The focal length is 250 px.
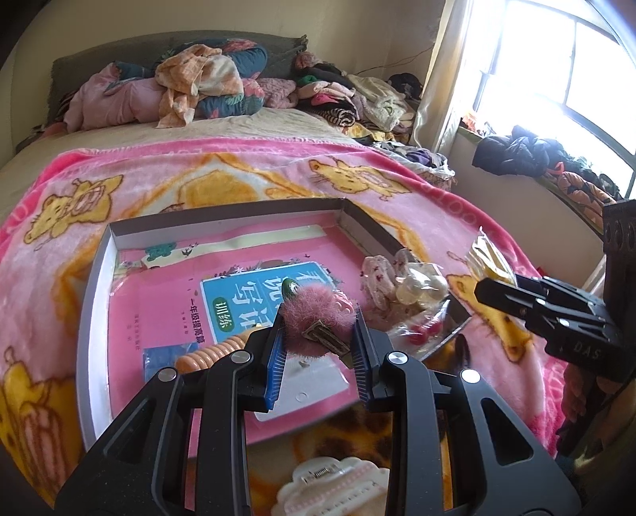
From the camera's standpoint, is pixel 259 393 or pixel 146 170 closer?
pixel 259 393

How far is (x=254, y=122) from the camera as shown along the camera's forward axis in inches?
34.68

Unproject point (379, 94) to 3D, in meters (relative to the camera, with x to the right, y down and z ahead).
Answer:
(0.445, -1.128, 1.444)

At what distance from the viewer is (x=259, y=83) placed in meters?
1.300

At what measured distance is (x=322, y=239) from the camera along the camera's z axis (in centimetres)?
30.1

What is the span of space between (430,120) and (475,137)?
0.363 meters

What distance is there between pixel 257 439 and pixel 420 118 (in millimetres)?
1943

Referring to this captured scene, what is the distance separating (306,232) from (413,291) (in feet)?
0.520

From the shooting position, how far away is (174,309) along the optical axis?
6.94 inches

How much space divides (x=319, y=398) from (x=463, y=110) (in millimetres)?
2088

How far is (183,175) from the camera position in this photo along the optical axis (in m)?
0.370

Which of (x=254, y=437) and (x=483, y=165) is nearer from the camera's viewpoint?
(x=254, y=437)

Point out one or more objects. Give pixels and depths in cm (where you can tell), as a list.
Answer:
- fluffy pink hair clip (318, 322): 10.0 cm
- orange ribbed comb (216, 351): 12.7 cm
- pearl clip (421, 286): 19.0 cm
- blue label (254, 301): 20.2 cm
- shallow grey box (95, 286)
- pink bear-print blanket (238, 174): 40.7 cm

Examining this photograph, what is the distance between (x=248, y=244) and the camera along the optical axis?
263 millimetres

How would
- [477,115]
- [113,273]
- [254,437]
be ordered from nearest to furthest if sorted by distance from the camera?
1. [254,437]
2. [113,273]
3. [477,115]

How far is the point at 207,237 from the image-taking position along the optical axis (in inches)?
10.09

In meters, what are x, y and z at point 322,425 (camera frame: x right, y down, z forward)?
(0.004, 0.114, 0.133)

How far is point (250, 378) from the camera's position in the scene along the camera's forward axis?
7.3 cm
